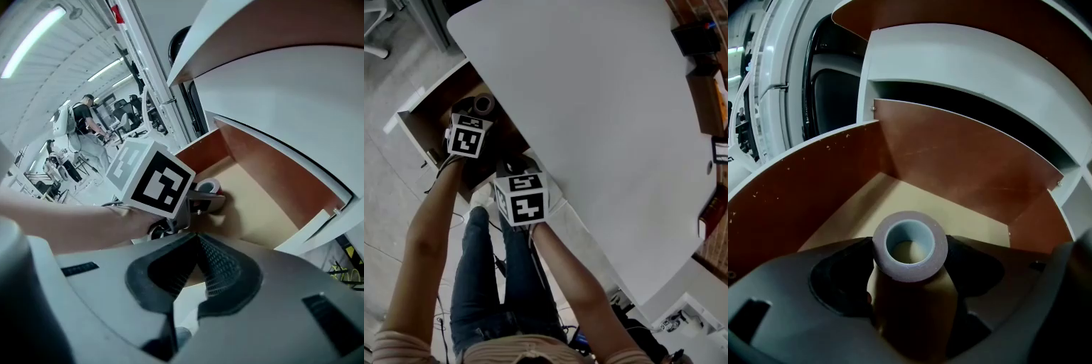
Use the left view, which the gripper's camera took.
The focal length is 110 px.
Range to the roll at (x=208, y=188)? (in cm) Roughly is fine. 25 cm
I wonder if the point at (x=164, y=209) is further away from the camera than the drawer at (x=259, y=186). No
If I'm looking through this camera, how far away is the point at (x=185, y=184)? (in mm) 129 mm
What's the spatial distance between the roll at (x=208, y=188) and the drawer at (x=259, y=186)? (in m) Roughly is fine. 0.12 m
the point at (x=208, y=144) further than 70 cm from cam No
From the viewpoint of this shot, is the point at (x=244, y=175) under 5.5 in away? No
